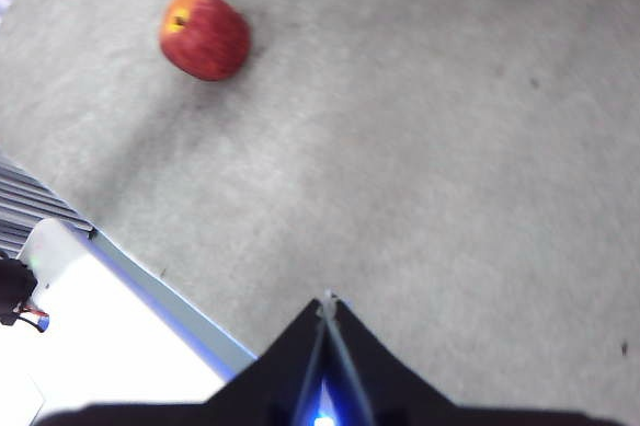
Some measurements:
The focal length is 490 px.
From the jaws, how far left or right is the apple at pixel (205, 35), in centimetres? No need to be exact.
10 cm left.
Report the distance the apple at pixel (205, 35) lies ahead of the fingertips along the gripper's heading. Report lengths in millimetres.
322 mm.
